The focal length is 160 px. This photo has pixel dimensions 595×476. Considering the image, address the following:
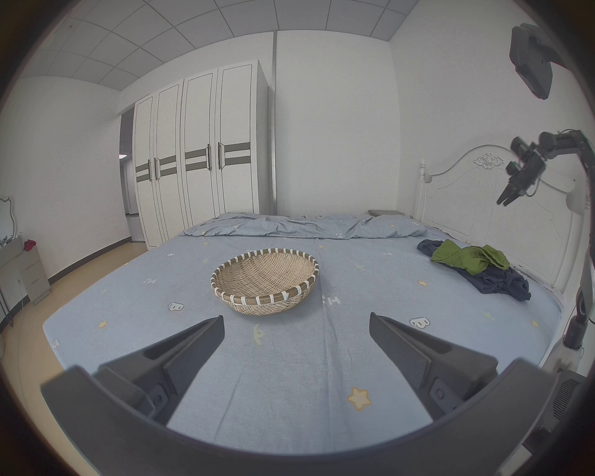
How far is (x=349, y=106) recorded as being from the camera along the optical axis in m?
1.50

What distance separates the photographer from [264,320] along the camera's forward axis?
1.084 ft

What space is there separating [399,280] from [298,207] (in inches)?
61.60

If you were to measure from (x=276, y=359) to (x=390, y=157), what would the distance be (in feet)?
7.24

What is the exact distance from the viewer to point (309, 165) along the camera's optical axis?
174.7 cm

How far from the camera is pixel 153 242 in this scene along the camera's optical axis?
154.6 cm

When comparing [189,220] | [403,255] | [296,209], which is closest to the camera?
[403,255]

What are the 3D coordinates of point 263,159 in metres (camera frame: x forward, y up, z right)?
(1.496, 0.787, -0.339)

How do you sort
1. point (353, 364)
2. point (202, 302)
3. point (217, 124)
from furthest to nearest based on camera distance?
point (217, 124) > point (202, 302) > point (353, 364)

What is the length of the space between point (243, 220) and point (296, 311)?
0.82 metres

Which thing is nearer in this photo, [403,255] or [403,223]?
[403,255]

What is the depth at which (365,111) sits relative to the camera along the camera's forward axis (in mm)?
1507

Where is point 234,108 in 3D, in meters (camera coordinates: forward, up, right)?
(1.115, 1.130, -0.548)

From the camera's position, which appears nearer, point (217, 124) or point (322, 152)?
point (217, 124)

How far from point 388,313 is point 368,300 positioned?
6.5 cm

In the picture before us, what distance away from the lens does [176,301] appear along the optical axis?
361 mm

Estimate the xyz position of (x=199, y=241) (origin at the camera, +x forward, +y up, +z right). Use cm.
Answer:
(84.2, -1.6, -56.6)

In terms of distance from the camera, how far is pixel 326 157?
1.71 meters

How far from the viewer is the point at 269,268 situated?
0.53 metres

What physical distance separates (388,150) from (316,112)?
96.6 cm

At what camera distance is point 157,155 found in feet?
4.00

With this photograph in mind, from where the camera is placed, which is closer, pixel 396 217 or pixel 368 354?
pixel 368 354

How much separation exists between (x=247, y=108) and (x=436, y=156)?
1682mm
